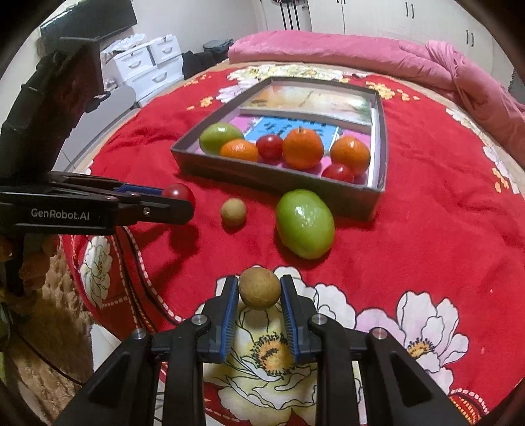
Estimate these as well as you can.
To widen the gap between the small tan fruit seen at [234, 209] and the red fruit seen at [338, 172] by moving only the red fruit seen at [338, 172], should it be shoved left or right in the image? right
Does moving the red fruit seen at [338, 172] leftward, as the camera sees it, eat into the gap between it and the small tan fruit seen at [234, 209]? yes
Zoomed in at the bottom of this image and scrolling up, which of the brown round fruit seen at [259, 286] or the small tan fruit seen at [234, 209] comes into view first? the brown round fruit
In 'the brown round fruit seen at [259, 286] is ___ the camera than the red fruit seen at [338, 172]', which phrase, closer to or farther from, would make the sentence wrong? farther from
